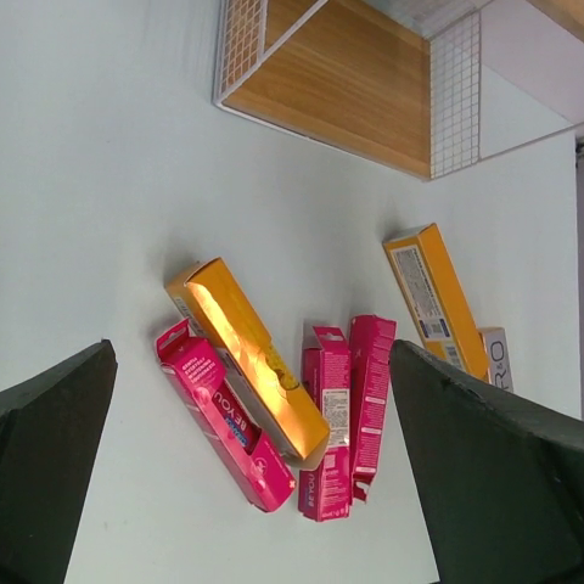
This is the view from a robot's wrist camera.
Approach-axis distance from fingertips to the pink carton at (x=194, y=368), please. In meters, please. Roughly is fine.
0.11 m
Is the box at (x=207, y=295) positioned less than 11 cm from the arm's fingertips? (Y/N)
N
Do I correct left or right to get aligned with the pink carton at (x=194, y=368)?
Left
